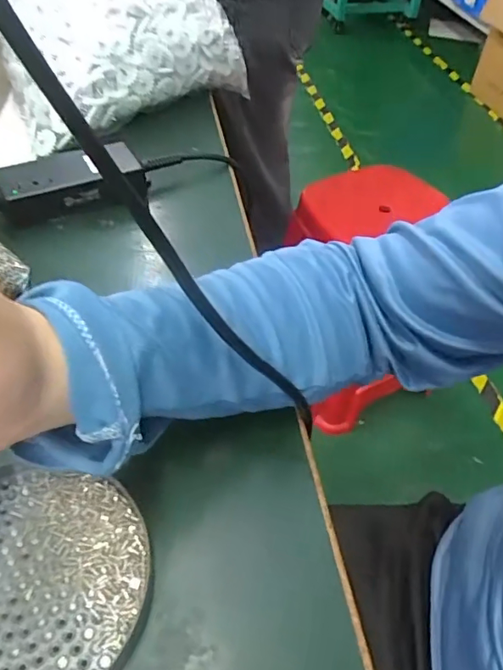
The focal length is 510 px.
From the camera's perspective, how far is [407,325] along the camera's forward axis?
29.7cm

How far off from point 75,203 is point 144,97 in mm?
172

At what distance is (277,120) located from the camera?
91.4 centimetres

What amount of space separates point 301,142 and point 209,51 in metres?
1.50

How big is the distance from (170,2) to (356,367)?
0.43 meters

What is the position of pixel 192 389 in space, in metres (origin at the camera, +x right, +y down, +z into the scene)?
(-0.027, 0.026, 0.246)

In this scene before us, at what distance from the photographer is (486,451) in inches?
47.30

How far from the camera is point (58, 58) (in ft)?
1.55

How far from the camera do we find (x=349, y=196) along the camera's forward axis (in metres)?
1.01

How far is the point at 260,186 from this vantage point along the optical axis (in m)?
1.00

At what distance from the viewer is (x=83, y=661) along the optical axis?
0.748 ft

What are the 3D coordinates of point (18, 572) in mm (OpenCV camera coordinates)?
(-108, 110, 249)

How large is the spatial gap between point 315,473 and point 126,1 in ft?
1.54

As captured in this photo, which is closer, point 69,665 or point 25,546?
point 69,665

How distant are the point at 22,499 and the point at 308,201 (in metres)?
0.84

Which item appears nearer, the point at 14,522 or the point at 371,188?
the point at 14,522

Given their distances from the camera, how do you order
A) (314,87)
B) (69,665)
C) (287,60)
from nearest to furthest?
(69,665) < (287,60) < (314,87)

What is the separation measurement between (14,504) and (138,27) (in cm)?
44.3

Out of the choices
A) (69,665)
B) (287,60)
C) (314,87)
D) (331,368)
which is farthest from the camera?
(314,87)

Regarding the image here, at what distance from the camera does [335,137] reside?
2.18 m

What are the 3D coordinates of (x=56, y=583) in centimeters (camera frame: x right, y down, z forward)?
(-8.9, 11.4, 24.6)

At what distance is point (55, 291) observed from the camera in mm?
211

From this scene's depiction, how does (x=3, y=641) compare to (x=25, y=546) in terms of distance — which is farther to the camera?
(x=25, y=546)
